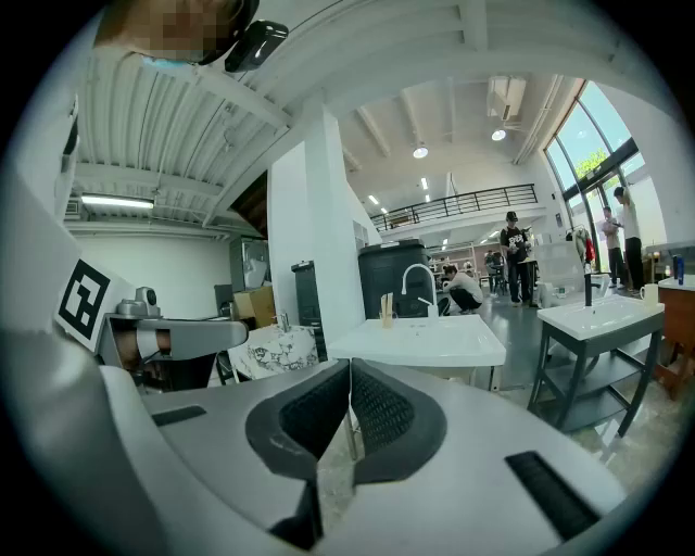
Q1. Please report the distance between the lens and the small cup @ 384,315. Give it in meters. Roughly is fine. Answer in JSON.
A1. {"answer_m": 0.9}

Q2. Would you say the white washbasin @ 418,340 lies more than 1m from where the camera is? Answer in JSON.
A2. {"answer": false}

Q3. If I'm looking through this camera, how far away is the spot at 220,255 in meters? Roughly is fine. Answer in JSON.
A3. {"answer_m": 3.3}

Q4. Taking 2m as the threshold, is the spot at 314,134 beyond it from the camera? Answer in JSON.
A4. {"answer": false}

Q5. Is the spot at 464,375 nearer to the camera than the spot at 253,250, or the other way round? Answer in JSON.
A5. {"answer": "spot at 464,375"}

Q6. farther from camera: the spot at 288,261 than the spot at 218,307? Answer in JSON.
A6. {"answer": false}

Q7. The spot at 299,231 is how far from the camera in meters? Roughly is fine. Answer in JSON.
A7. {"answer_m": 1.9}

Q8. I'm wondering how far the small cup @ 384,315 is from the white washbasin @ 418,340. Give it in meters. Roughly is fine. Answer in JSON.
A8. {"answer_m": 0.3}

